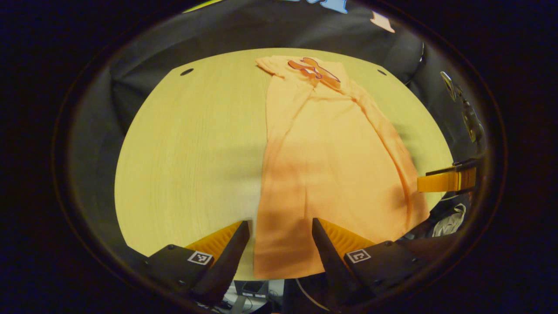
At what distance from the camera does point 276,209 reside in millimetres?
164

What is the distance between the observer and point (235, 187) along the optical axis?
0.18 m

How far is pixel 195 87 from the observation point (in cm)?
30.4

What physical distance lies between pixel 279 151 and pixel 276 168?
0.099 ft

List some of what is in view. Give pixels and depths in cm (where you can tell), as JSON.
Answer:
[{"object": "shirt", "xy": [335, 165], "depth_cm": 19.3}, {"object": "small square black-and-white marker", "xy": [199, 257]}]

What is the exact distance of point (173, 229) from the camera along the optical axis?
5.56 inches

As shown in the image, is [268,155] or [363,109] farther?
[363,109]

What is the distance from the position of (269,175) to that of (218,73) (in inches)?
16.23

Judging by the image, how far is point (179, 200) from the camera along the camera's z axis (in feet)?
0.54

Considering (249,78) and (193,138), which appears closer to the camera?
(193,138)

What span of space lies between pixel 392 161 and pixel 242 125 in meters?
0.28

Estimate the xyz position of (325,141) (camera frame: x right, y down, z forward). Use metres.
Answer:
(0.073, -0.031, 0.212)

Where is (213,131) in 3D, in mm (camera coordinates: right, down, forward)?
(-115, -54, 220)

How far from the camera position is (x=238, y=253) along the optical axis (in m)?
0.09

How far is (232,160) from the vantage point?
0.20 meters

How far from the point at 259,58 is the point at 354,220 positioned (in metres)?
0.53

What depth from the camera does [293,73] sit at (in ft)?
1.00
